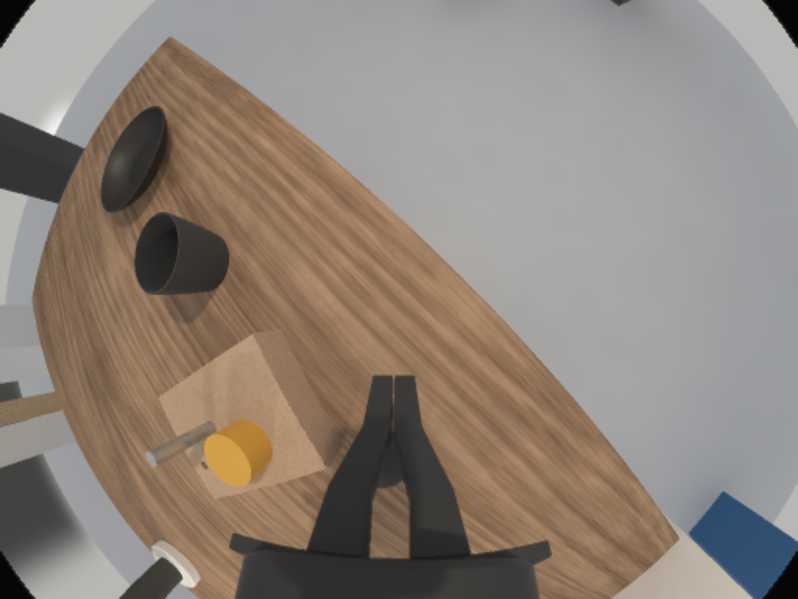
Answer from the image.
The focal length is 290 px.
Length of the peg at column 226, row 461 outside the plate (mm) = 29
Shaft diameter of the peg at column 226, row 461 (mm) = 38
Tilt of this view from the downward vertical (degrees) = 6
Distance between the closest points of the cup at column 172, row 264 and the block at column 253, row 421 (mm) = 57
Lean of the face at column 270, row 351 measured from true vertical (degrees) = 1
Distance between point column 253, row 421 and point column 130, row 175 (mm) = 343
